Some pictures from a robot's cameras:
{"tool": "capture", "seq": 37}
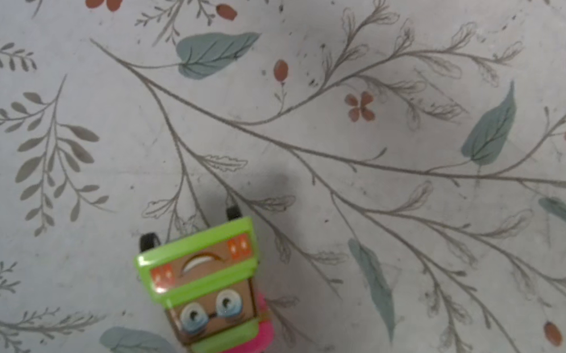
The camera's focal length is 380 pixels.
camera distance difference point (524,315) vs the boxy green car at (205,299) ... 2.0 in.
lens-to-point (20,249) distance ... 5.0 in.
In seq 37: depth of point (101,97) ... 5.4 in.
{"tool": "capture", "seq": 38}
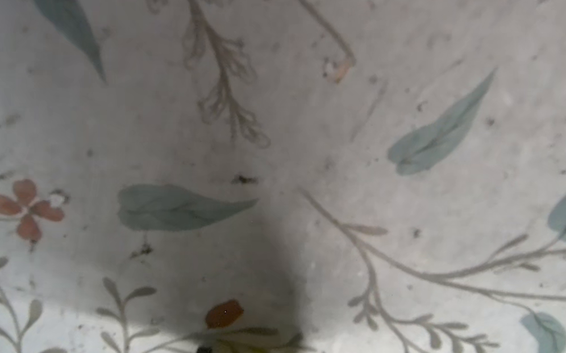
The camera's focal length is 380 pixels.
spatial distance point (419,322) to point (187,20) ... 3.7 in.
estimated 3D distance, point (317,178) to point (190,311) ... 1.9 in.
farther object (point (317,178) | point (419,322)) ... Point (419,322).
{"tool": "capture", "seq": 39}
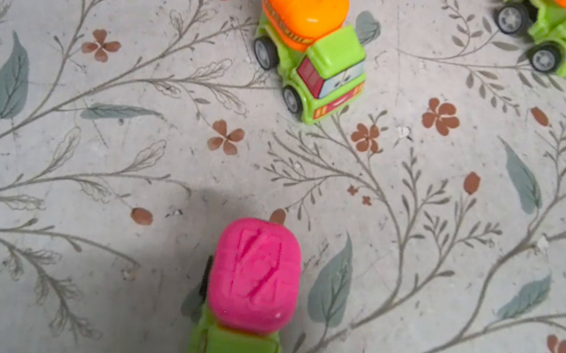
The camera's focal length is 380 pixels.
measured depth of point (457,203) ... 6.3 in.
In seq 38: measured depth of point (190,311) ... 4.0 in.
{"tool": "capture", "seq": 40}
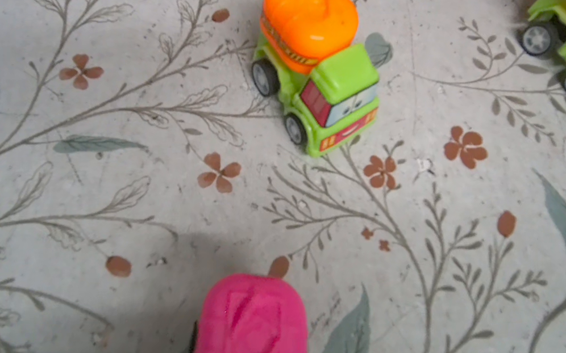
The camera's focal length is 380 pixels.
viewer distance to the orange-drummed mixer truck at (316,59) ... 4.7 in.
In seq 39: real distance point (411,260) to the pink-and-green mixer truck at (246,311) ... 3.0 in.
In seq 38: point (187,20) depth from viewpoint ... 2.8 in.
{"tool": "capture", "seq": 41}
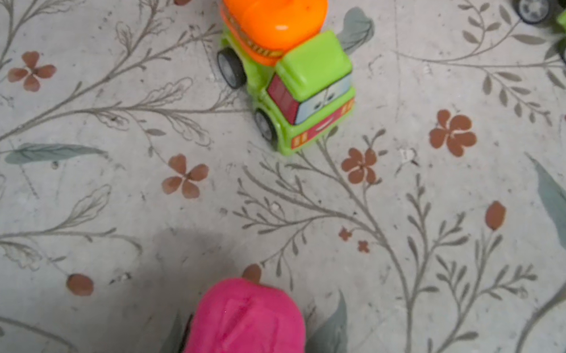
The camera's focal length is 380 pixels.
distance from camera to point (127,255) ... 4.4 in.
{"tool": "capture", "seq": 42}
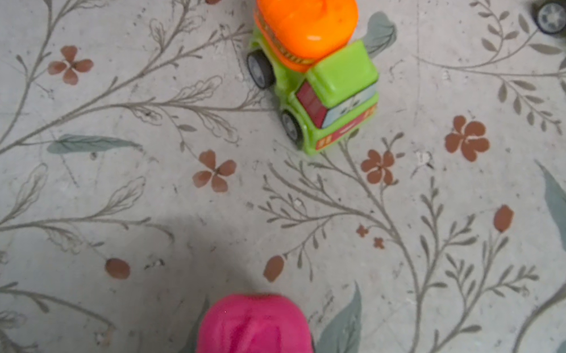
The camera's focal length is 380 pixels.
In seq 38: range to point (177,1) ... 2.8 in.
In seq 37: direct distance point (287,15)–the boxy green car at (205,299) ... 4.2 in.
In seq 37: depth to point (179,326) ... 3.6 in.
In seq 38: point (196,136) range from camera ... 3.2 in.
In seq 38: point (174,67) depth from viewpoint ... 2.9 in.
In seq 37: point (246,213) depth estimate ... 5.4 in.
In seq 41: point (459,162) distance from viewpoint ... 5.4 in.
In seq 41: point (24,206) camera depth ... 4.3 in.
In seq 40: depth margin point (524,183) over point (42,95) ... 0.8 in.
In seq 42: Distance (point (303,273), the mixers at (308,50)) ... 2.6 in.
